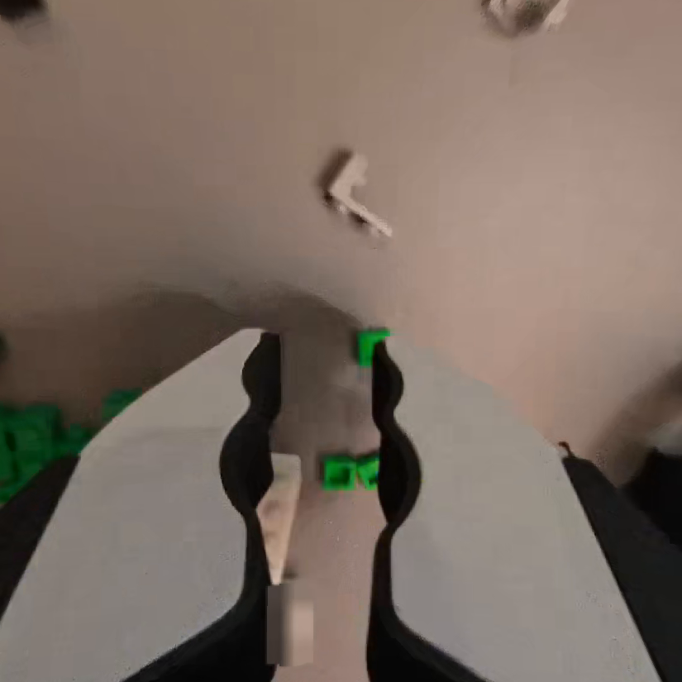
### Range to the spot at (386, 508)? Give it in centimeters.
It's 12 centimeters away.

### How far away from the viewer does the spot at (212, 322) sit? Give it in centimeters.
Approximately 15 centimeters.

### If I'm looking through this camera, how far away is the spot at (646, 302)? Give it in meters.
That's 0.17 meters.

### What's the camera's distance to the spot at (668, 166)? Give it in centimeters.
Close to 16 centimeters.

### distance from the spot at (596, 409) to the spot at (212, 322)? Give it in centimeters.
Looks like 10 centimeters.

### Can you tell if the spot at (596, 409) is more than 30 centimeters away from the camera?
No.

